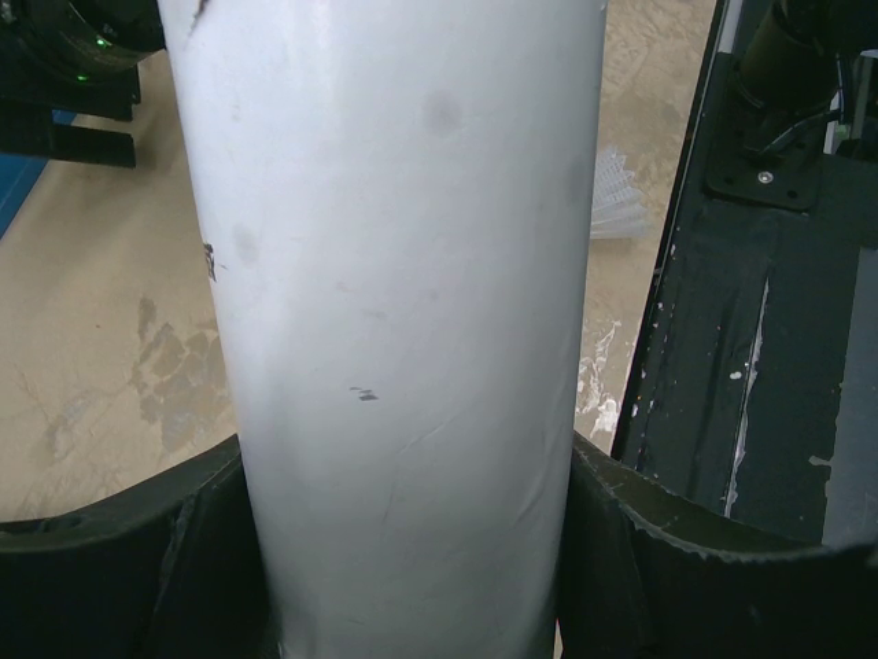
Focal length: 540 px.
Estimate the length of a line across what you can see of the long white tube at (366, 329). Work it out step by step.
Actual size ≈ 5.4 cm
Edge pixels: (221, 329), (579, 329)
Apparent size = 579 - 221 = 358 px
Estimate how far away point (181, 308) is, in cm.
37.6
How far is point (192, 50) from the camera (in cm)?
6.5
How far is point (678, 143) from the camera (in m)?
0.386
